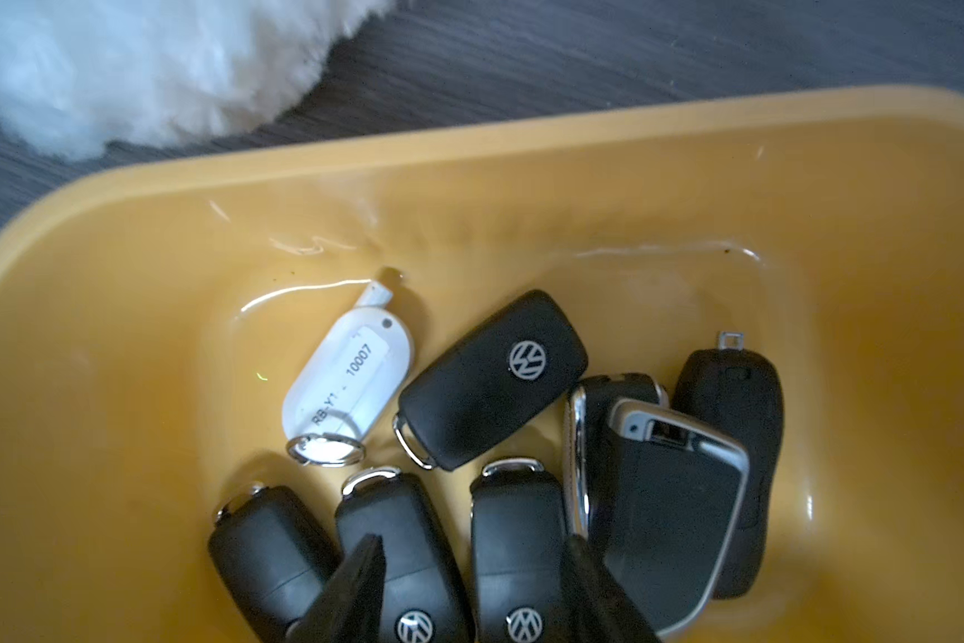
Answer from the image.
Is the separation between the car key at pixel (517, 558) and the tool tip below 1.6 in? Yep
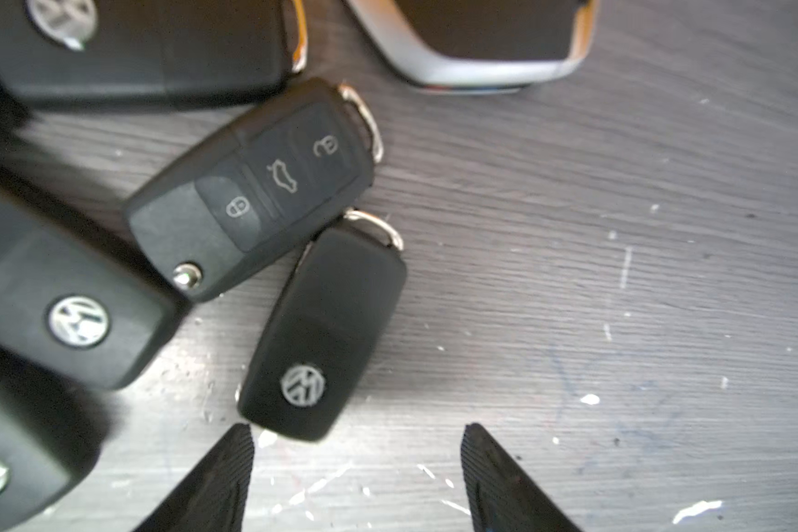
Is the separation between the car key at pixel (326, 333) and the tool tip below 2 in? Yep
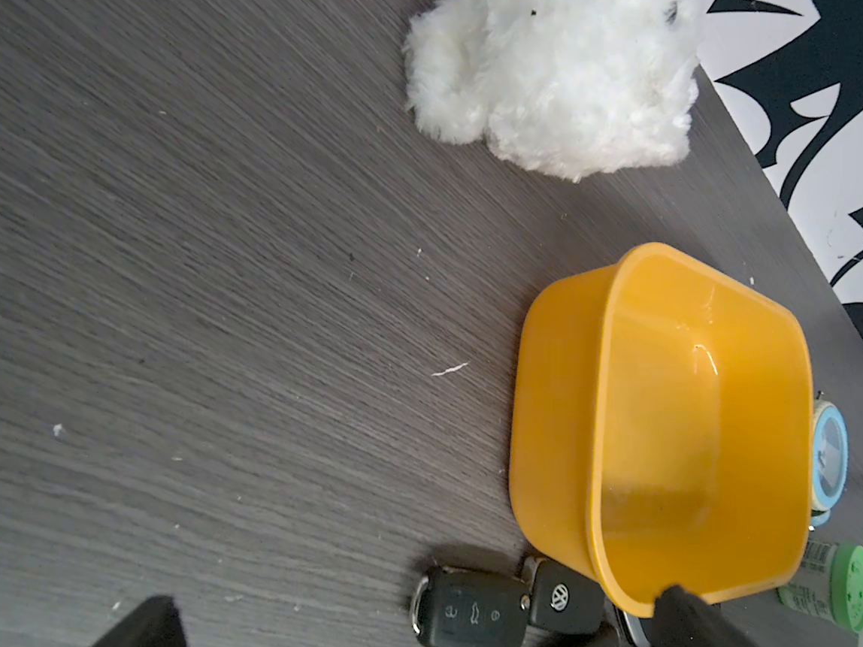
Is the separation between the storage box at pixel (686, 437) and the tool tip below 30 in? Yep
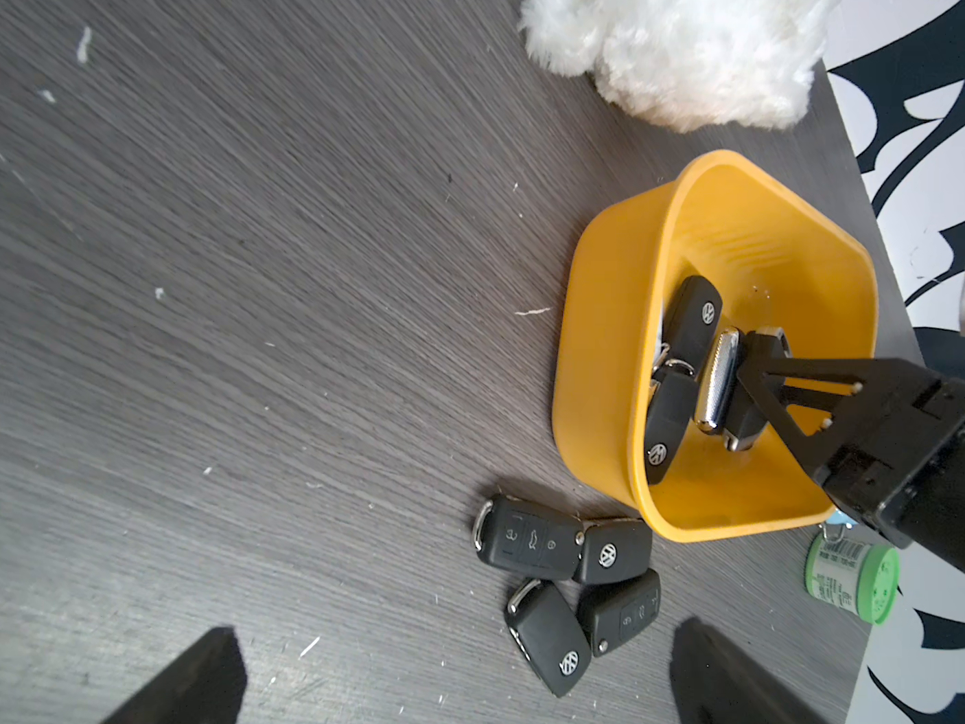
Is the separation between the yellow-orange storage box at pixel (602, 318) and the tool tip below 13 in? Yep
